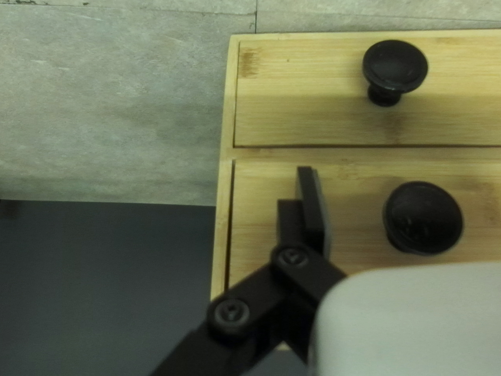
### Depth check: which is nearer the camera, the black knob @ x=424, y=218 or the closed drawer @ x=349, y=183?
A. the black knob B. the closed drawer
A. the black knob

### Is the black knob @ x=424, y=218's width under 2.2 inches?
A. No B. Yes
B. Yes

